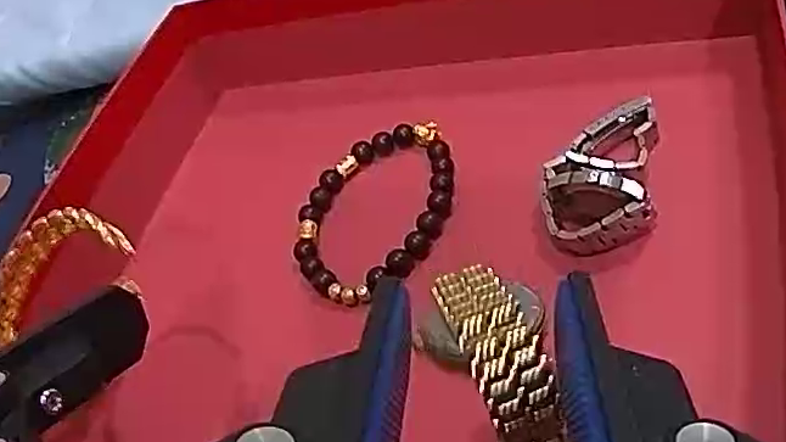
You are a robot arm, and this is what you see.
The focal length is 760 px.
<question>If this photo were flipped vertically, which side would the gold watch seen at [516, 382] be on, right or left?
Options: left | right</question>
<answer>right</answer>
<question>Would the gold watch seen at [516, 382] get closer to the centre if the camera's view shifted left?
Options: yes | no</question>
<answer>no</answer>
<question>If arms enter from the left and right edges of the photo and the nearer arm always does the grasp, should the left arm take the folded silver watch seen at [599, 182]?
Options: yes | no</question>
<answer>no</answer>
